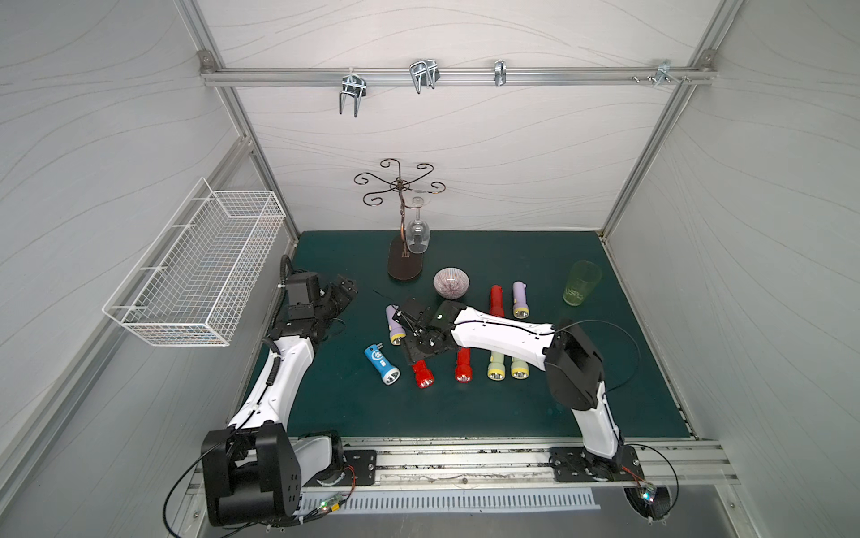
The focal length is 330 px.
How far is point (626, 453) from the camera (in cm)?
77.4
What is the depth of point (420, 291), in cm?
109.9
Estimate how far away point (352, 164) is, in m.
1.052
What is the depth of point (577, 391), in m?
0.495
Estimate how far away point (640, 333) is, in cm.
98.7
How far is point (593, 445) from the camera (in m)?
0.634
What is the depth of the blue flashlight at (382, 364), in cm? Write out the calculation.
Edges: (370, 344), (394, 383)
Actual size ≈ 12.2 cm
Size in the image = sqrt((394 - 370)^2 + (383 - 344)^2) = 46 px
Depth = focal length * actual size / size in the image = 330 * 12.2 / 46 = 87.5 cm
